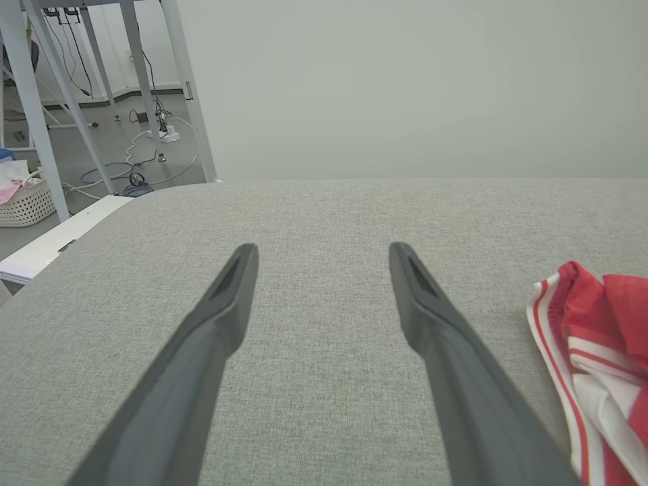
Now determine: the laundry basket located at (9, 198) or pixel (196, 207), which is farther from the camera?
The laundry basket located at (9, 198)

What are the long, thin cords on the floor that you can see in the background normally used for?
Carrying electricity or data

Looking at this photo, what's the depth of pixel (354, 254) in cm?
30.8 cm

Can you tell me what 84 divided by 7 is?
12

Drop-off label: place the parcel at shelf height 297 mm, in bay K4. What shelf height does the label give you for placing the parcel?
The label gives a shelf height of 297 mm.

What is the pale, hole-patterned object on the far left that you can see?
A basket

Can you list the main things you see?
Grey fabric surface, red and white cloth, basket, cables, metal legs, pale panel

